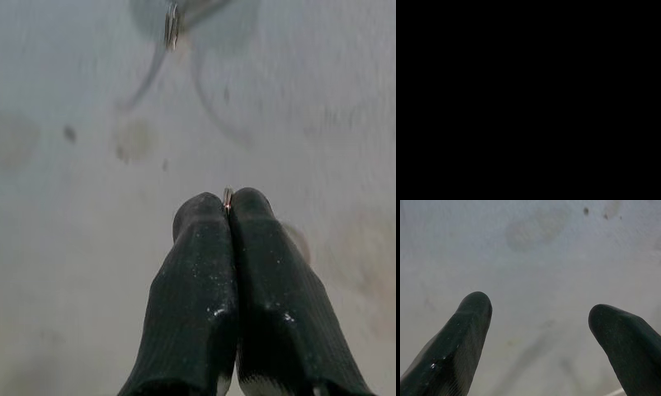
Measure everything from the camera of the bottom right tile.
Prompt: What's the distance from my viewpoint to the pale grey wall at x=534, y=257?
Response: Roughly 191 millimetres.

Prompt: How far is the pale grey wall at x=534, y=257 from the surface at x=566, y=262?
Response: Roughly 46 millimetres.

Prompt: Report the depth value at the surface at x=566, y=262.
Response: Roughly 211 millimetres.

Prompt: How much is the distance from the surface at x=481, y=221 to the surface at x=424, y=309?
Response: Roughly 111 millimetres.

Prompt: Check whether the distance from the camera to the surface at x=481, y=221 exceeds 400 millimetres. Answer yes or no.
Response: No.

